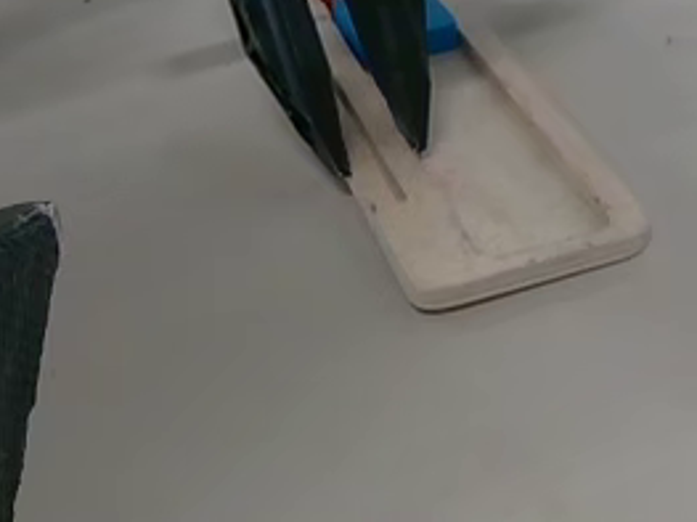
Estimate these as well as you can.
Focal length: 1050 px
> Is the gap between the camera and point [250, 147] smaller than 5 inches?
No.
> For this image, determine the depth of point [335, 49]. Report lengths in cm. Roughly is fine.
32
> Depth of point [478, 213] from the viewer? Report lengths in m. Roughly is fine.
0.27
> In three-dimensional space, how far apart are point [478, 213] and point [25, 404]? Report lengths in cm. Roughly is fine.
19
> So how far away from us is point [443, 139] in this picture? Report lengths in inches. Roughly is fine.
11
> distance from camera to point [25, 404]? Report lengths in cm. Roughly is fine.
9
